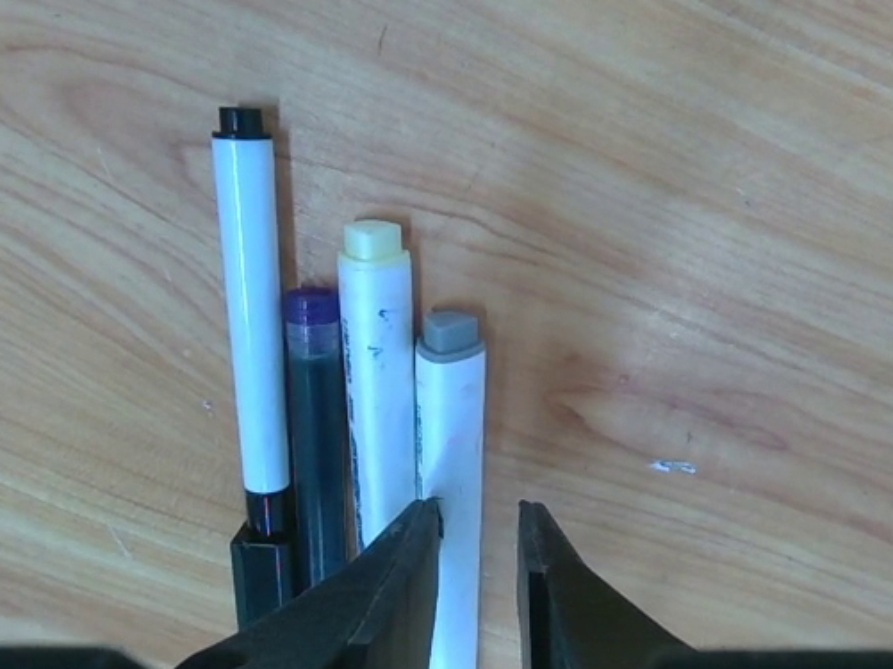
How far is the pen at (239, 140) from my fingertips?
approximately 8.0 centimetres
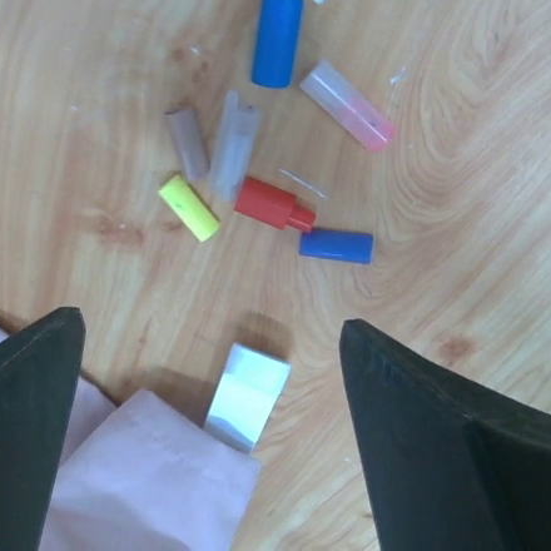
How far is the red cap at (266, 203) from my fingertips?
approximately 9.2 centimetres
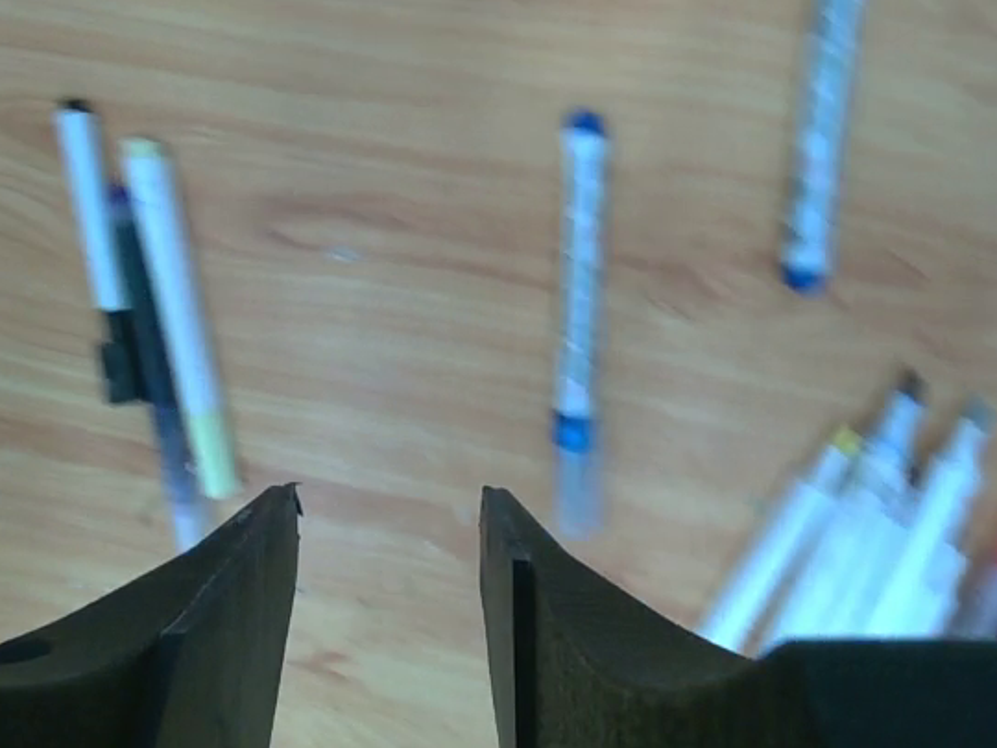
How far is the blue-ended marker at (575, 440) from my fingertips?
approximately 12.0 centimetres
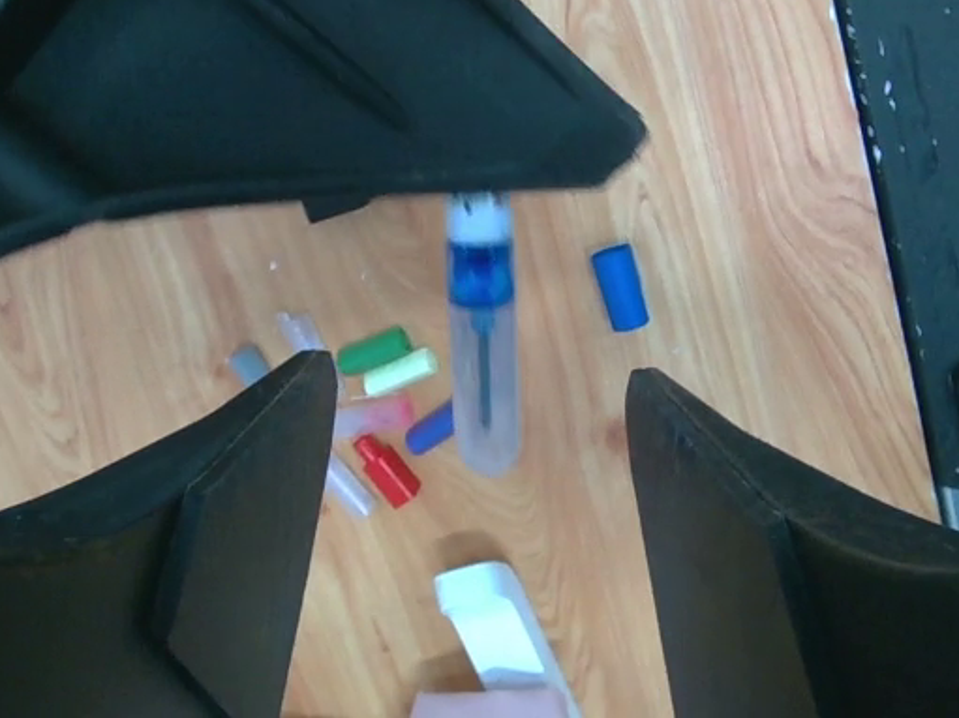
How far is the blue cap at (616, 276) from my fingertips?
approximately 16.7 centimetres
